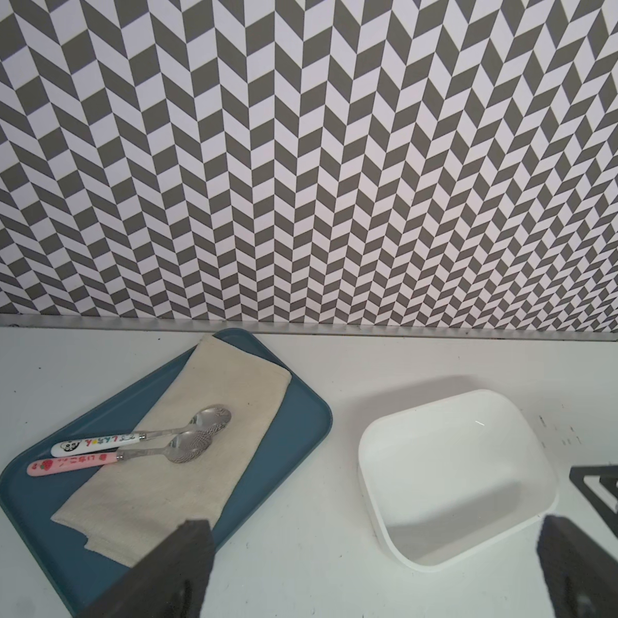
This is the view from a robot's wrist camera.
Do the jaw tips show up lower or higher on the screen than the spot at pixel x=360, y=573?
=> Higher
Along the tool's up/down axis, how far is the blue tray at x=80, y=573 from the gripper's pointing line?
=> 10.9 inches down
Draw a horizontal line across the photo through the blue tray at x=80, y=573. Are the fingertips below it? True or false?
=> False
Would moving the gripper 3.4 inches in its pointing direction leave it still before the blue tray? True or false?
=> True
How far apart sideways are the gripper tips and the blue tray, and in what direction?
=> 10.4 inches left
